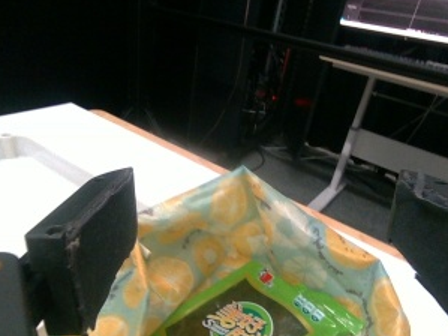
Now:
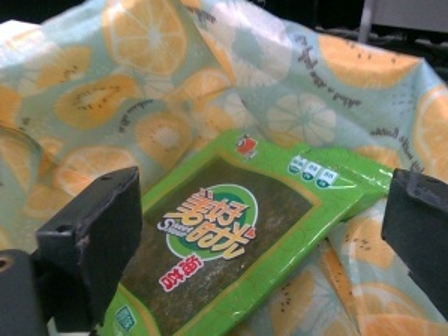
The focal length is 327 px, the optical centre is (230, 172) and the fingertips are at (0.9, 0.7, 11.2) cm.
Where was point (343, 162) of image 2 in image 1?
[327, 305]
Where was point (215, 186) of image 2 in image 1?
[243, 302]
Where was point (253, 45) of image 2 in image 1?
[289, 228]
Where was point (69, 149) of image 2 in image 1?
[153, 256]
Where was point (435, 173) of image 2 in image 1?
[379, 327]
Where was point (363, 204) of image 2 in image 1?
out of view
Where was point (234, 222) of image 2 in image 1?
[257, 332]
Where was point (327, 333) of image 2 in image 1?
out of view
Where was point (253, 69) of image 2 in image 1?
[285, 238]
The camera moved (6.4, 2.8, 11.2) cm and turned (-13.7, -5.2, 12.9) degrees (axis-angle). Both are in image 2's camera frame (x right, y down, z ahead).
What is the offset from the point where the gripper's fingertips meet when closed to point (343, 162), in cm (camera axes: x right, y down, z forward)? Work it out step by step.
Match in image 1: (327, 305)
Lens distortion: small
With the camera's turn undone = (327, 305) rotated by (13.7, 5.2, -12.9) degrees = (372, 197)
Parallax in y = 197 - 162 = 35 px
Pixels from centre = 197 - 172 = 25 px
Depth = (focal length * move down - pixels from centre * move ahead) / parallax = (327 * 2.8 - 25 * 11.2) / 35 = (915.6 - 280) / 35 = 635.6 / 35 = 18.2 cm
Right of the camera = (x - centre x) * depth / focal length = (343 - 230) * 18.2 / 327 = 6.3 cm
Down from the camera = (y - centre y) * depth / focal length = (162 - 172) * 18.2 / 327 = -0.6 cm
From the fingertips = (right, down, depth) - fingertips = (6.3, -0.6, 18.2) - (0.9, 0.7, 11.2) = (5.4, -1.3, 7.0) cm
Between the fingers? no
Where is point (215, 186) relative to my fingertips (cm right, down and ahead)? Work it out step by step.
Match in image 1: (243, 302)
Lens distortion: small
With the camera's turn undone = (243, 302) rotated by (13.7, 5.2, -12.9) degrees = (290, 210)
Parallax in x = 290 - 215 = 75 px
Pixels from centre = 290 - 230 = 60 px
Depth = (focal length * move right - pixels from centre * move ahead) / parallax = (327 * 6.4 - 60 * 11.2) / 75 = (2092.8 - 672) / 75 = 1420.8 / 75 = 18.9 cm
Right of the camera = (x - centre x) * depth / focal length = (215 - 230) * 18.9 / 327 = -0.9 cm
Down from the camera = (y - centre y) * depth / focal length = (186 - 172) * 18.9 / 327 = 0.8 cm
From the fingertips = (right, down, depth) - fingertips = (-0.9, 0.8, 18.9) - (0.9, 0.7, 11.2) = (-1.8, 0.1, 7.7) cm
Between the fingers? no
